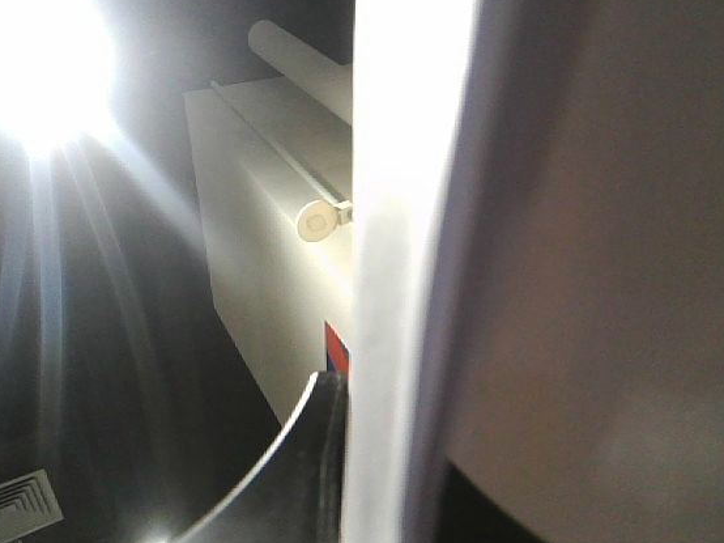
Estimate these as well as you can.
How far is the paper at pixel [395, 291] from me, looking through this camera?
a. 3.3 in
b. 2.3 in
a
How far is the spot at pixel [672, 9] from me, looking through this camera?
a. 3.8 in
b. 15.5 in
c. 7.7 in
a
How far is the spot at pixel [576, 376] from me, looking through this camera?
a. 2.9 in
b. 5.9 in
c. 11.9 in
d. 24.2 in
b
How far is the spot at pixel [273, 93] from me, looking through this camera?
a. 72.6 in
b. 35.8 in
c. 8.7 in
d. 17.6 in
a
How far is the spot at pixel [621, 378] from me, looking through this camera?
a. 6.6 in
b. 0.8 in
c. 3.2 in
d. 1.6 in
a
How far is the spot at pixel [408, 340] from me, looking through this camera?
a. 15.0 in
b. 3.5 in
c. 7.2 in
b
